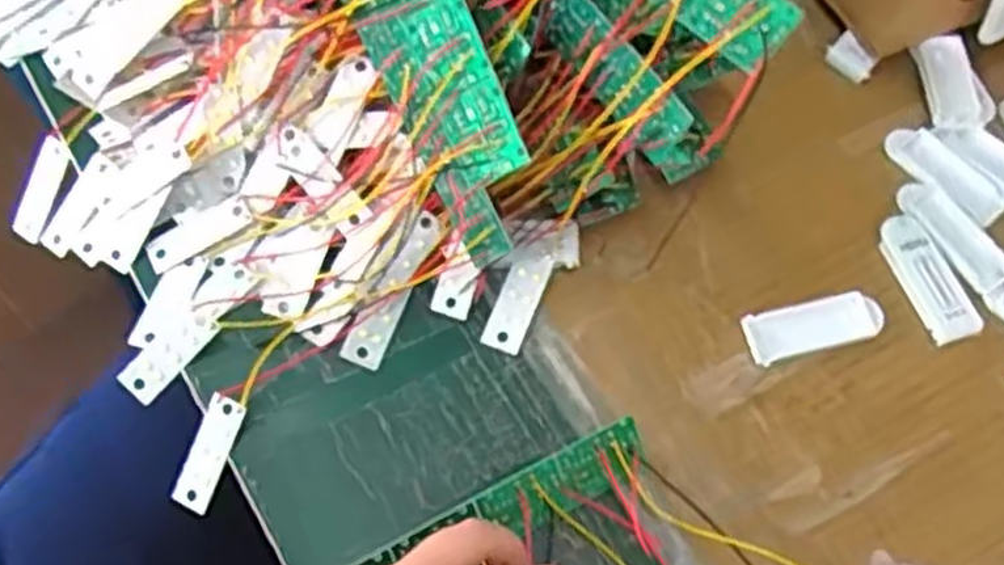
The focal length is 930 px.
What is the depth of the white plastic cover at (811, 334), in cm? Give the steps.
Opposite edges: (746, 343), (880, 308)
Real size: about 5.7 cm
Size in the image = sqrt((880 - 746)^2 + (343 - 308)^2) = 138 px
Distance from the camera = focal length * real size / size in the image = 930 * 5.7 / 138 = 38.4 cm
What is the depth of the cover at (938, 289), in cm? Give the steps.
Opposite edges: (889, 217), (964, 339)
Real size: about 6.0 cm
Size in the image = sqrt((964 - 889)^2 + (339 - 217)^2) = 143 px
Distance from the camera = focal length * real size / size in the image = 930 * 6.0 / 143 = 39.0 cm
